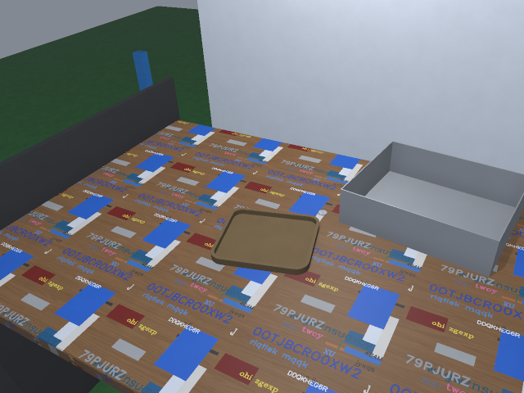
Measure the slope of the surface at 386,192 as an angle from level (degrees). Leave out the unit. 0
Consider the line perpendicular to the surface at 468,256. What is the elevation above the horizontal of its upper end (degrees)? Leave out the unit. 0
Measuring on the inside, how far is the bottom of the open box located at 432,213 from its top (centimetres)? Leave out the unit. 9
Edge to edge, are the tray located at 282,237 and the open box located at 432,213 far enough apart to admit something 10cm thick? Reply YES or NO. NO.
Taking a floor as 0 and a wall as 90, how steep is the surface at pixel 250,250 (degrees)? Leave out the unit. 0
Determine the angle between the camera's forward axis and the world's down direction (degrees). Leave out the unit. 56
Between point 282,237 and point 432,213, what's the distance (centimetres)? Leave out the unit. 37
